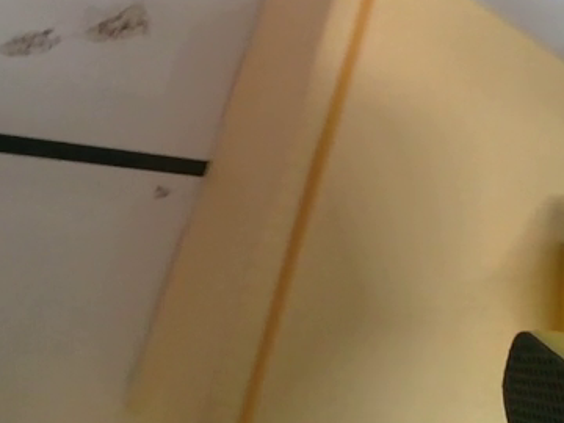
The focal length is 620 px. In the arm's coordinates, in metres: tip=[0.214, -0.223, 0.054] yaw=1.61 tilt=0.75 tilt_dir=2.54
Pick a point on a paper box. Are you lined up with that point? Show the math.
Paper box: pixel (426, 193)
Going straight down, the gripper lands at: (211, 345)
Gap right in the image ≈ 0.044 m
Gap up in the image ≈ 0.025 m
Image right, in the arm's axes = (cos(yaw), sin(yaw)) = (cos(1.61), sin(1.61)) = (-0.039, 0.999)
Image up, in the arm's axes = (-sin(yaw), cos(yaw)) = (-0.999, -0.039)
Move = gap right * image right + gap up * image up = 0.044 * (-0.039, 0.999) + 0.025 * (-0.999, -0.039) = (-0.027, 0.043) m
Goal = tip + move = (0.214, -0.223) + (-0.027, 0.043) = (0.187, -0.180) m
Length of the move = sqrt((-0.027)^2 + 0.043^2) = 0.051 m
Lined up (within 0.02 m)? 0.051 >= 0.02, so no
